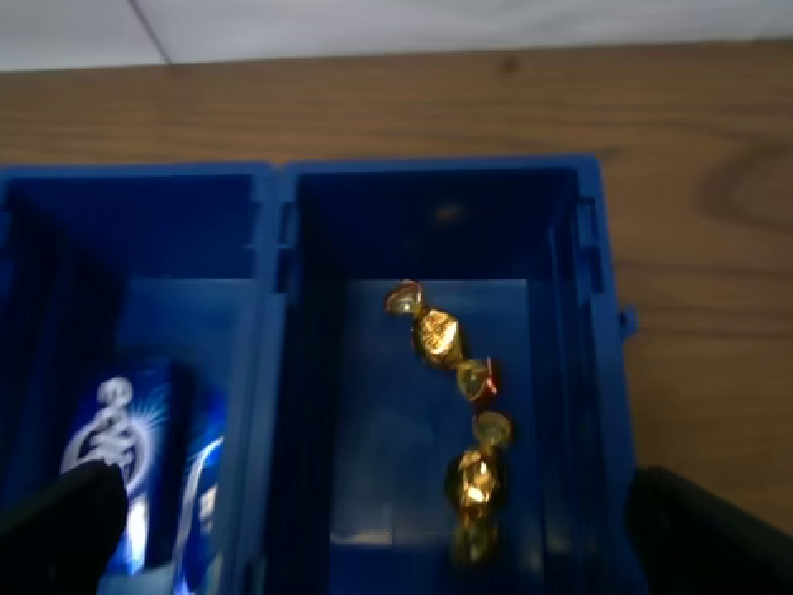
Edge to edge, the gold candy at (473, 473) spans 0.8 inches.
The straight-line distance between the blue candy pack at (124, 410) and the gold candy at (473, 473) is 5.3 inches.
